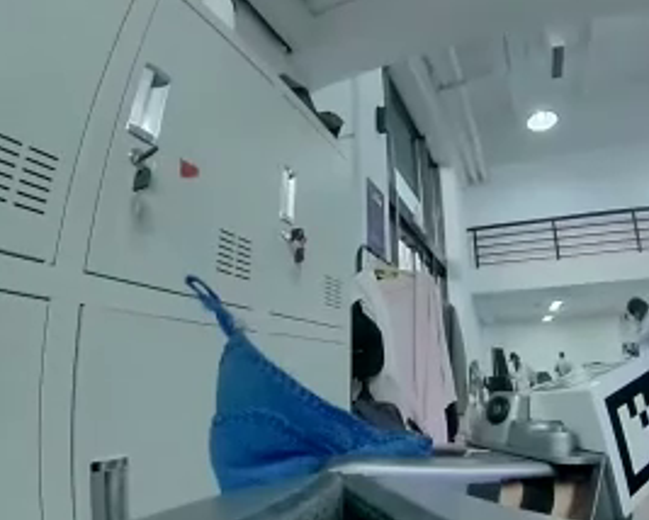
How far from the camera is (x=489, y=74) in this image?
417.0cm

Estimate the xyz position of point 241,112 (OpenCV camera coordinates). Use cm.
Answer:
(-13.1, -23.5, 56.6)

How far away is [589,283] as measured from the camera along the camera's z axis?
500.1cm

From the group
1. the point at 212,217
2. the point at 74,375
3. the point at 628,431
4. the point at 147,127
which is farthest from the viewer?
the point at 212,217

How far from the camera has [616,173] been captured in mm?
4943

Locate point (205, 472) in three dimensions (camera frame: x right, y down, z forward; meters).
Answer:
(-0.148, 0.256, 0.392)

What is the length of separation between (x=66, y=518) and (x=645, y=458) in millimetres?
436

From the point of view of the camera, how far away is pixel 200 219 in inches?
18.28

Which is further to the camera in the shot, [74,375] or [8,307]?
[74,375]

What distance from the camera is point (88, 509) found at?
0.866 ft

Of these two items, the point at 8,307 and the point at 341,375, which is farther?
the point at 341,375

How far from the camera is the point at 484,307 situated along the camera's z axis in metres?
5.755

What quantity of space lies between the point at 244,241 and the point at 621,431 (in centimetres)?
49.0

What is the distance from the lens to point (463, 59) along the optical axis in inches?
157.44

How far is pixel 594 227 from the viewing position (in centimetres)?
508.2

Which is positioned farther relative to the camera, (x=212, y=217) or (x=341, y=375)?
(x=341, y=375)

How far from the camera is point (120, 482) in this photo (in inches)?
11.80

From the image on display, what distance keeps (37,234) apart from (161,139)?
19.2 cm

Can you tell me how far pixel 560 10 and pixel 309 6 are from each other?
3.477ft

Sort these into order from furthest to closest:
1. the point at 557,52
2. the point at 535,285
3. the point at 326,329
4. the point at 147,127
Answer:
the point at 535,285
the point at 557,52
the point at 326,329
the point at 147,127

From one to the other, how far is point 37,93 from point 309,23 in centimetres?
162.6

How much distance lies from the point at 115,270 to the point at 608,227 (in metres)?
6.672

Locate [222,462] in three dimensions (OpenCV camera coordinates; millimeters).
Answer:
(-42, 81, 132)
